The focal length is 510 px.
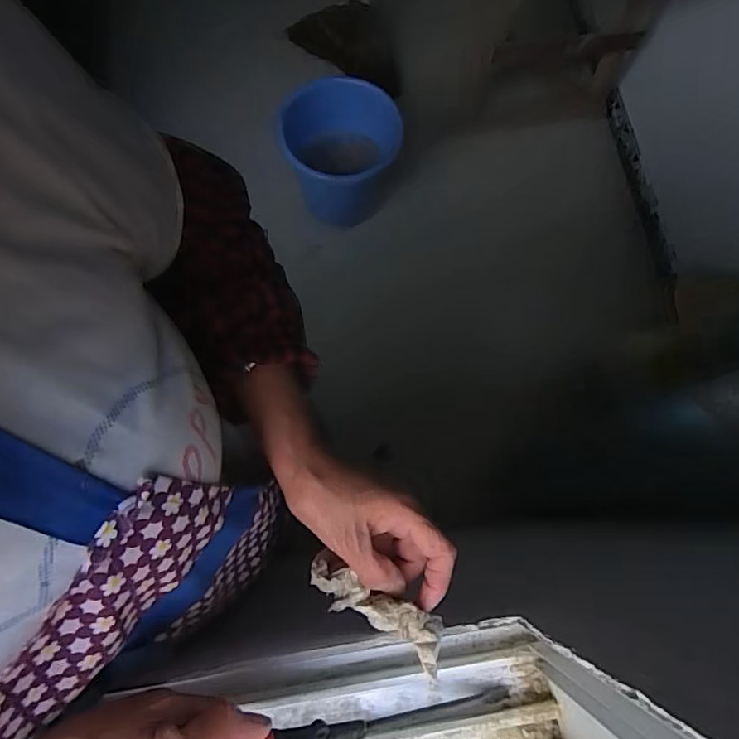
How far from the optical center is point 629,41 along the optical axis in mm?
1274

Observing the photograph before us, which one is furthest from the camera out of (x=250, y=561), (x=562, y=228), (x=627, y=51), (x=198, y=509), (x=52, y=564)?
(x=562, y=228)

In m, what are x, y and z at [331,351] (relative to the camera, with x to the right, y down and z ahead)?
(-0.121, -0.057, 1.632)

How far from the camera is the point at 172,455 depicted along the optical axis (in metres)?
0.230

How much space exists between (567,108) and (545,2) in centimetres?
42.9

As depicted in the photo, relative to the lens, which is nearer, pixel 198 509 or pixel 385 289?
pixel 198 509

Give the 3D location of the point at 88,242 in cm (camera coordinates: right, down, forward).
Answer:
(-11.7, -5.3, 21.0)

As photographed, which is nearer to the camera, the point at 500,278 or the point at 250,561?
the point at 250,561

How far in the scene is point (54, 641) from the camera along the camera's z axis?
0.218 metres

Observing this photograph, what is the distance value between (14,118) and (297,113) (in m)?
1.248

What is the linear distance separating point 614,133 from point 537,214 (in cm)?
30.4

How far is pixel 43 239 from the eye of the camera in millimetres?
189

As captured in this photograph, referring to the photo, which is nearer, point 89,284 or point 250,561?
point 89,284

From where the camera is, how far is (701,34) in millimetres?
1221

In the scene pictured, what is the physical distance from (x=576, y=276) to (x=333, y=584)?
4.823 feet

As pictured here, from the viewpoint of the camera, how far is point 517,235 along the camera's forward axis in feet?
5.326

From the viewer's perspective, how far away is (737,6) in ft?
3.742

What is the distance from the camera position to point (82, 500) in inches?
7.74

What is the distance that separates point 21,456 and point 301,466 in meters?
0.167

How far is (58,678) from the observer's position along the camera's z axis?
0.758ft

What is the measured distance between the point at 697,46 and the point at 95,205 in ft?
5.142

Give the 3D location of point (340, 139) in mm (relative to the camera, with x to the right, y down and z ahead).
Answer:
(-77, -602, 1326)

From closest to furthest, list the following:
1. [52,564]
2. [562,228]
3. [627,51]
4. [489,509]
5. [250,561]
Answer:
[52,564] → [250,561] → [489,509] → [627,51] → [562,228]
